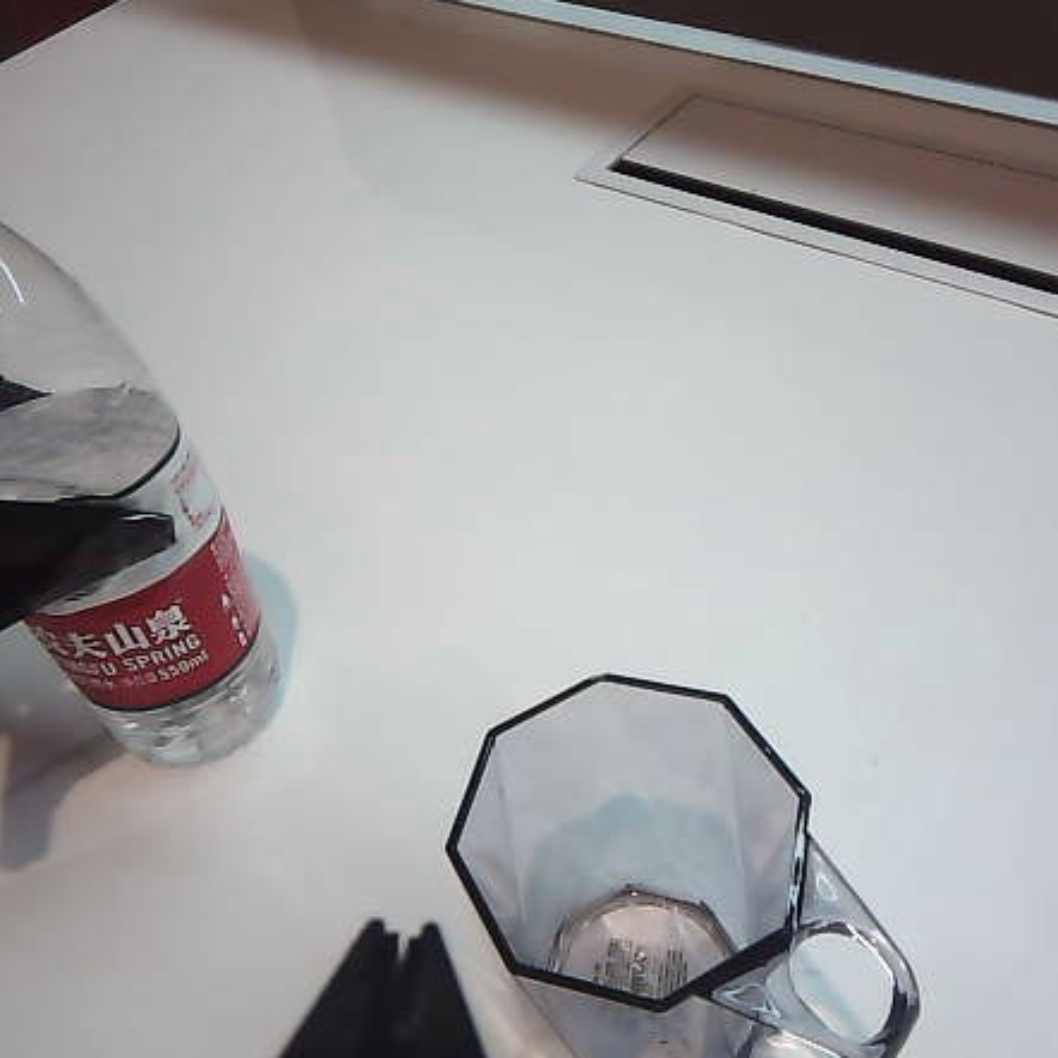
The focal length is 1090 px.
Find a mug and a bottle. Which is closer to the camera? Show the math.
Mug: at (652, 886), depth: about 33.2 cm
Bottle: at (8, 393), depth: about 28.1 cm
Depths: 28.1 < 33.2
Closer to the camera: bottle
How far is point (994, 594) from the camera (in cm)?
39.6
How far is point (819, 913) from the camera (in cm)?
23.3
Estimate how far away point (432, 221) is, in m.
0.61
